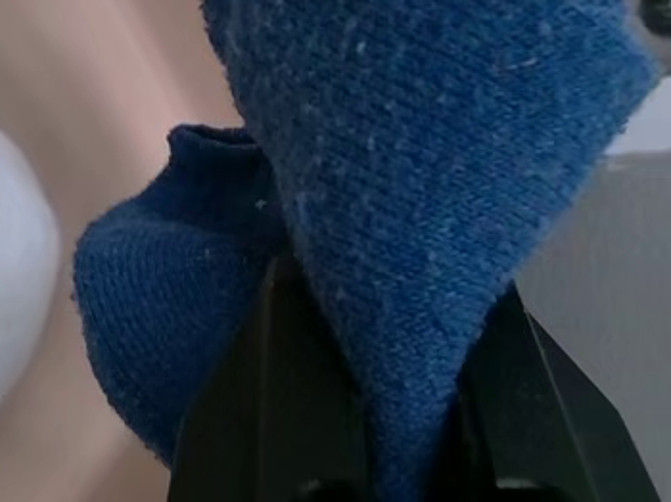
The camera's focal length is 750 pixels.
measured depth of the spot at pixel (576, 136) (mm) ... 65
nearest to cam (the spot at pixel (165, 445)|the spot at pixel (382, 123)) ... spot at pixel (382, 123)
nearer item, the spot at pixel (185, 397) vs the spot at pixel (340, 127) ... spot at pixel (340, 127)
